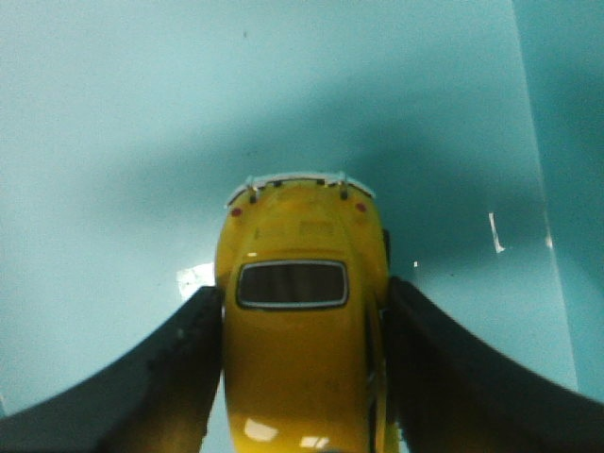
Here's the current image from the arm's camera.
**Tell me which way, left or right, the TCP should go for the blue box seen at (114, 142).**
Left.

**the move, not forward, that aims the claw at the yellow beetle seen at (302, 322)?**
Right 0.00 m; up 0.01 m.

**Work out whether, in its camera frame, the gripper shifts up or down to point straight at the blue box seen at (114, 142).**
Up.

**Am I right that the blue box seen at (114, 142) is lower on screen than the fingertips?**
No.

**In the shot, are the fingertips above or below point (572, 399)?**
Above.

